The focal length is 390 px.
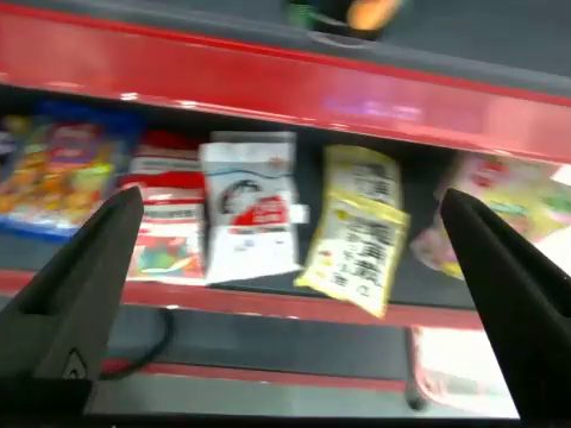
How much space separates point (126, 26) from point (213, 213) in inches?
14.51

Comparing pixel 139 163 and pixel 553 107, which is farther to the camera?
pixel 139 163

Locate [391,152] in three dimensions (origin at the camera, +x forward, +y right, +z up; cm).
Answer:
(74.6, 19.8, 11.5)

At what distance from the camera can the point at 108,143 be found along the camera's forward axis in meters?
0.610

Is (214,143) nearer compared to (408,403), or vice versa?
(214,143)

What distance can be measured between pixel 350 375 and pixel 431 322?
358mm

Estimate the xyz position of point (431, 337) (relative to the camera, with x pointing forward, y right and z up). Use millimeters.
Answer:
(984, 357, -304)

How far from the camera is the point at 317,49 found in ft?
0.752

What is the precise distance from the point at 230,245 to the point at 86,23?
0.379m

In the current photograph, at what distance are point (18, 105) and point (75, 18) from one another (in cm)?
49.7

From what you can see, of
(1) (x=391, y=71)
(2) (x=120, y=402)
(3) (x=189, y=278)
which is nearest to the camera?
(1) (x=391, y=71)

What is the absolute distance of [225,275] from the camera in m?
0.572

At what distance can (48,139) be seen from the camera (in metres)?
0.586

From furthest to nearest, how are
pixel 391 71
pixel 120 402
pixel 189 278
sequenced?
1. pixel 120 402
2. pixel 189 278
3. pixel 391 71

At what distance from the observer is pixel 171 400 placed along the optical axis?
2.843ft

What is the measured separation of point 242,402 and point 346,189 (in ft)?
1.848

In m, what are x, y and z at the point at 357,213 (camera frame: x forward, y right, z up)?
(0.662, 0.119, 0.000)

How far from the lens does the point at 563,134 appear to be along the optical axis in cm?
26.6

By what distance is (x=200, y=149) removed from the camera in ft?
2.152

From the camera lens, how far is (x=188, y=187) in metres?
0.591

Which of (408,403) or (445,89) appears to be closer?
(445,89)

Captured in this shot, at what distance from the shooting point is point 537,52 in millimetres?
256

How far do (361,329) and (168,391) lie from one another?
1.587ft
